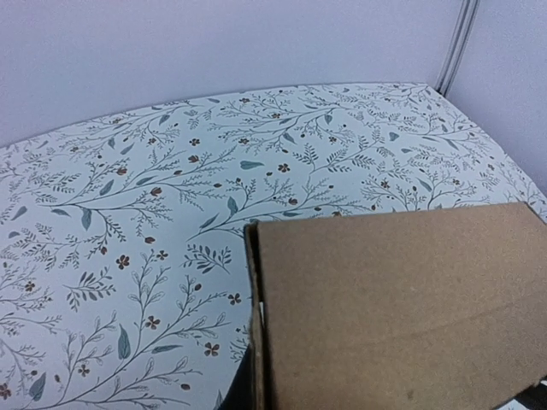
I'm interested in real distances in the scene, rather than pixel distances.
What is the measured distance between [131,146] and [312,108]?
1.039 feet

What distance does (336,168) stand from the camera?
39.9 centimetres

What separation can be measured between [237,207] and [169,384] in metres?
0.208

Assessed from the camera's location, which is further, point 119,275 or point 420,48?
point 420,48

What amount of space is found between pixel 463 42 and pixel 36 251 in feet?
3.105

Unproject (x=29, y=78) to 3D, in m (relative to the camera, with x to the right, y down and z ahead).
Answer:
(-0.427, -0.217, 0.360)

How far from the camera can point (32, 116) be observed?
410mm

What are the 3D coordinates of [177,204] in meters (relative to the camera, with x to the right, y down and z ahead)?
(-0.114, 0.004, 0.341)

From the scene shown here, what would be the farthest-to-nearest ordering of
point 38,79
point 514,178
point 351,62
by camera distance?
point 351,62
point 514,178
point 38,79

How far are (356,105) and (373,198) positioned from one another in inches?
9.69

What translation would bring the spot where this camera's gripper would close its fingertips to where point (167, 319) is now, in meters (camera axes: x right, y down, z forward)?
(-0.098, 0.060, 0.155)

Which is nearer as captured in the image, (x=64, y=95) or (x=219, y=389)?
(x=219, y=389)

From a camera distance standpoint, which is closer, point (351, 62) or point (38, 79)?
point (38, 79)

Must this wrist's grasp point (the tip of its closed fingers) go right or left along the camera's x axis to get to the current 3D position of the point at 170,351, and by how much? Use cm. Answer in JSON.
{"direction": "left", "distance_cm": 9.1}

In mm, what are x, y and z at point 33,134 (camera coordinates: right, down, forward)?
(-471, -132, 435)

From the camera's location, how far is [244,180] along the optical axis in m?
0.374

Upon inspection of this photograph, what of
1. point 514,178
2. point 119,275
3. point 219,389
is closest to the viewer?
point 219,389

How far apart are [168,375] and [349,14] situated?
0.630m

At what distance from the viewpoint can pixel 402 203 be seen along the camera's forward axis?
362mm

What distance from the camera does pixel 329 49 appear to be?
530 millimetres

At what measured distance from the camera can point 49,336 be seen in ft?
0.707

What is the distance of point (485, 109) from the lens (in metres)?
0.559

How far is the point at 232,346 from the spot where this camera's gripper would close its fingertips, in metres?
0.167

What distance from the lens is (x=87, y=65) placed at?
1.302ft

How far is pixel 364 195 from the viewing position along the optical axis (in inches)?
14.48

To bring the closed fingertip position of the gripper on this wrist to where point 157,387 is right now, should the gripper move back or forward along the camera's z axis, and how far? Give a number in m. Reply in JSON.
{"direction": "forward", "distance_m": 0.111}

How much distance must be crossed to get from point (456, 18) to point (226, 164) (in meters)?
0.673
